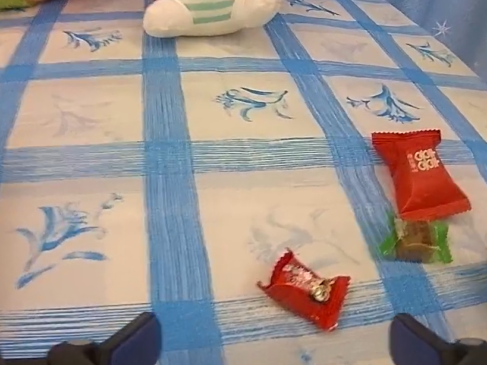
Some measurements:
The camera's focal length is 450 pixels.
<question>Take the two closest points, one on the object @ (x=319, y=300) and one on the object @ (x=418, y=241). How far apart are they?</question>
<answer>4 centimetres.</answer>
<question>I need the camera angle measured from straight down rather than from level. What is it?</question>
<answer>47°.</answer>
